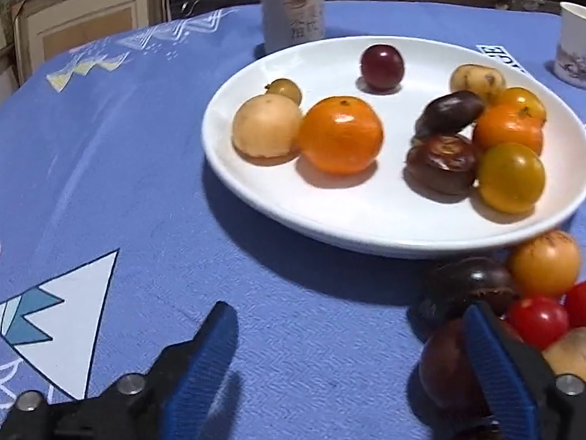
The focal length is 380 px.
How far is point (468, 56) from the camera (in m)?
0.32
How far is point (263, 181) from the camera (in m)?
0.22
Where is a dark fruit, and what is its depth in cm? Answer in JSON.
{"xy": [443, 162], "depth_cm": 20.4}
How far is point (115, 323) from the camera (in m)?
0.16
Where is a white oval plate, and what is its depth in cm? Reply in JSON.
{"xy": [374, 212], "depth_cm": 20.5}
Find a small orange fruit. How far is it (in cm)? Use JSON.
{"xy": [340, 136], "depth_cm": 20.2}
